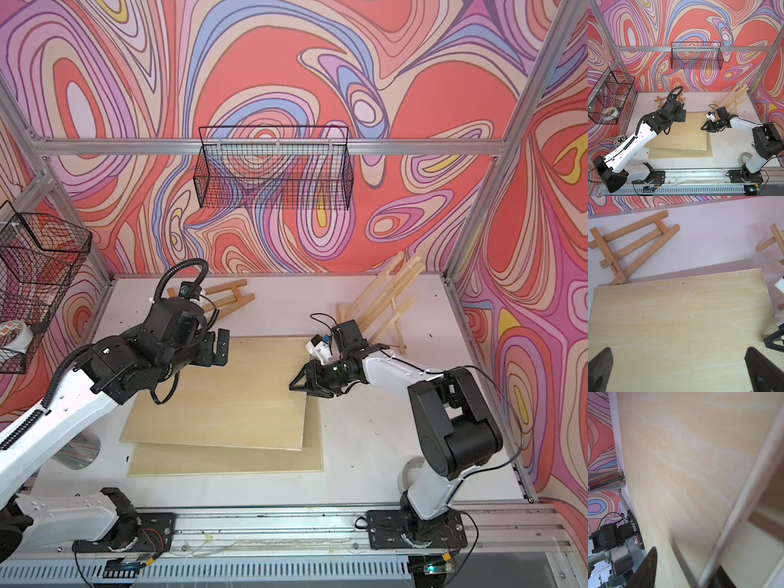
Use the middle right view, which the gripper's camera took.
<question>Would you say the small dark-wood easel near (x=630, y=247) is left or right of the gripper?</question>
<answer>left</answer>
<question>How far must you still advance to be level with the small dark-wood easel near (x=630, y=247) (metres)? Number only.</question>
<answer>0.371</answer>
